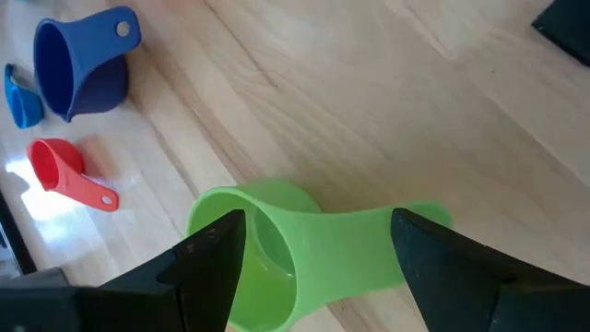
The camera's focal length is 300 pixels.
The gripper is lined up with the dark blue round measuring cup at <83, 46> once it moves seventeen centimetres left and seven centimetres up.
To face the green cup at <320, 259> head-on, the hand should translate zero centimetres left and three centimetres down.
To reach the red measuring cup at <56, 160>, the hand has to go left.
